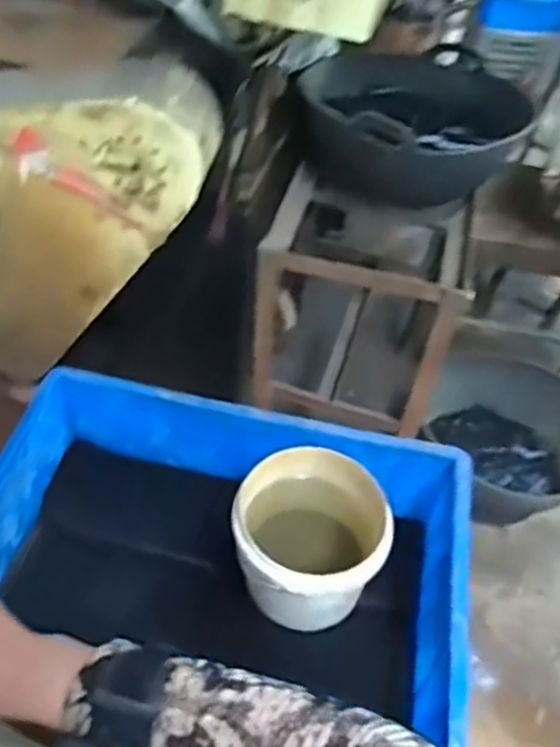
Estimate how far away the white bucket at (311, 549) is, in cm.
75.6
